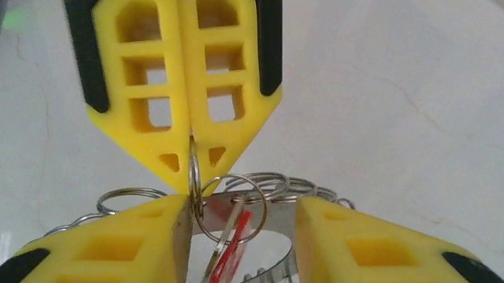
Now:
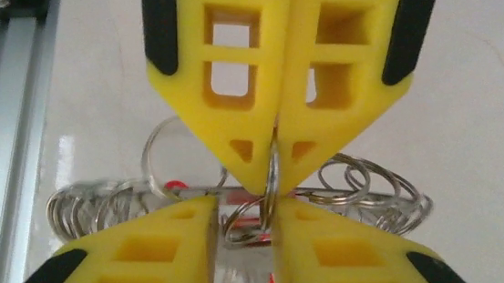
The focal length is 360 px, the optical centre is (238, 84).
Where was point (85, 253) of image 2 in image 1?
on the gripper
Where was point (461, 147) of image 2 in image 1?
[382, 177]
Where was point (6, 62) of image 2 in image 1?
out of view
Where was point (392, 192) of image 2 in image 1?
hidden
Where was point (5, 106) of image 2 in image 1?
out of view
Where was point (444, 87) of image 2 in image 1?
[361, 125]
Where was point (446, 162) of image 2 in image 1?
[368, 192]
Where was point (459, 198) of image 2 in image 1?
hidden
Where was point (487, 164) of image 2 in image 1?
[406, 190]
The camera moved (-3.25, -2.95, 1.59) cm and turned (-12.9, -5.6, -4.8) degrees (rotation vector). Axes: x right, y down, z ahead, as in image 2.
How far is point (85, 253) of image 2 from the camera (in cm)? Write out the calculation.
Match in image 1: it moves with the camera, so can't triangulate
Depth by eye ≈ 6.2 cm
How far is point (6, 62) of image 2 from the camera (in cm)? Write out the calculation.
Match in image 1: out of view, so can't triangulate
Depth by eye ≈ 28.4 cm
